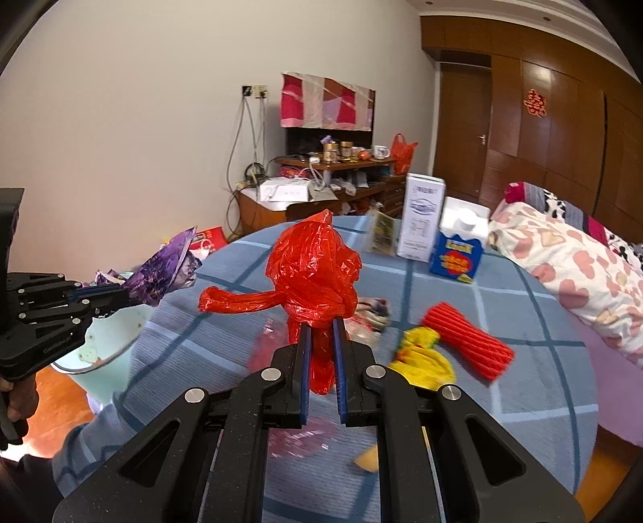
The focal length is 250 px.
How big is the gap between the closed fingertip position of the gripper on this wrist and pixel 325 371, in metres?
0.022

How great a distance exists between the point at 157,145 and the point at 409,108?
2.847 meters

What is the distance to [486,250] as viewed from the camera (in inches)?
15.77

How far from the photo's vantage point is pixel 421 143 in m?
3.091

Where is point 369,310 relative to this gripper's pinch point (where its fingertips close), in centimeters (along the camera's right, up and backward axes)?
(5.1, -1.0, -11.8)

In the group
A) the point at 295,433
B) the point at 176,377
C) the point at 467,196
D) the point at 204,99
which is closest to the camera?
the point at 295,433

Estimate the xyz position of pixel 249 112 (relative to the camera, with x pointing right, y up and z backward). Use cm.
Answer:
(-42.0, 93.6, -128.6)

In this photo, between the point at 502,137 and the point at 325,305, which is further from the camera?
the point at 502,137

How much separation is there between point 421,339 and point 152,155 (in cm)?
141.6

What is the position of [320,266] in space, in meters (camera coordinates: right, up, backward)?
(0.001, -0.001, -0.117)

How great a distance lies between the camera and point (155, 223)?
117.7 cm

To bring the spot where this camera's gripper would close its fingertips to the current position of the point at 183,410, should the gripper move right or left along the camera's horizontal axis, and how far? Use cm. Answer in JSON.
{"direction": "left", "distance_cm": 3.9}

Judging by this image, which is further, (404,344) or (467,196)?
(467,196)

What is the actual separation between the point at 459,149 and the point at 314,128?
283.5cm

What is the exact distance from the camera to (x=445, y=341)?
227 millimetres

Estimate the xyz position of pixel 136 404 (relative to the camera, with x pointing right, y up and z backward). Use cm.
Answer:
(-15.8, -12.2, -14.6)

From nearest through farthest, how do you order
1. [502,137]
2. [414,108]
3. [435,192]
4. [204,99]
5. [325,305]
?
[325,305], [435,192], [204,99], [502,137], [414,108]

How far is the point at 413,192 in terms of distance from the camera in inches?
12.95

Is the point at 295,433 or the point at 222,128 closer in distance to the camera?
the point at 295,433

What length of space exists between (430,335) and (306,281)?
0.154m

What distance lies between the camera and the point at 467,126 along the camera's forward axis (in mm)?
2806

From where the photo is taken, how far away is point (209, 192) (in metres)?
1.350

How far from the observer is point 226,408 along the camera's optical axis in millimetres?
63

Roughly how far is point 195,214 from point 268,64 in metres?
1.084

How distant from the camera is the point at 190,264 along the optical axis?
209mm

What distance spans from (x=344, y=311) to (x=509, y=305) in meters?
0.301

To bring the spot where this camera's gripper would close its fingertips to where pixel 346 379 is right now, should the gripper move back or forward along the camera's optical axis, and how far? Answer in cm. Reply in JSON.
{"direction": "back", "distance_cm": 5.6}
